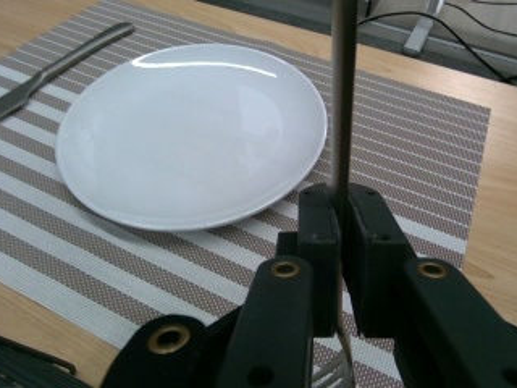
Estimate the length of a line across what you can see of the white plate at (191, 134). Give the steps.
Actual size ≈ 19.6 cm
Edges: (57, 138), (323, 138)
Size in the image = 323 - 57 = 266 px
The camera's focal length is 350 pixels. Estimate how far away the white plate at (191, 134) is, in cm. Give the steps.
Depth = focal length * actual size / size in the image = 350 * 19.6 / 266 = 25.8 cm
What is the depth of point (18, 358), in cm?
18.4
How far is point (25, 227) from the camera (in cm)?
23.1
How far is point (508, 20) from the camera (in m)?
1.620
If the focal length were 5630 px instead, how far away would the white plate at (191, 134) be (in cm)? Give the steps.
Depth = focal length * actual size / size in the image = 5630 * 19.6 / 266 = 414.8 cm
